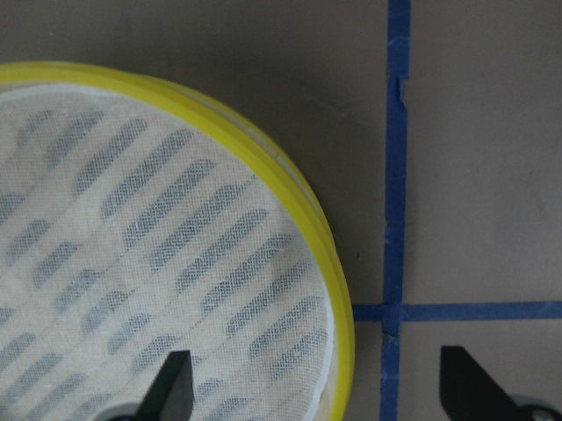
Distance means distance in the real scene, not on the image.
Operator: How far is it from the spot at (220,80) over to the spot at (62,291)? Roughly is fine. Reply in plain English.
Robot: About 12 cm apart.
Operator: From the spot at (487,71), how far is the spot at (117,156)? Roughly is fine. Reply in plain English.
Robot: That's roughly 17 cm.
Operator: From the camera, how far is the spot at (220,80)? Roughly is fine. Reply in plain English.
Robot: Depth: 19 cm.
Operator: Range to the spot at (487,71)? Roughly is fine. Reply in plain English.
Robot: Looks like 18 cm.
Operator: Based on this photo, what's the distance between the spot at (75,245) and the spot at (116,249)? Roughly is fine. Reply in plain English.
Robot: Estimated: 2 cm.
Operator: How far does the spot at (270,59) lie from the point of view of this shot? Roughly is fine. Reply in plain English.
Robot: I'd estimate 18 cm.
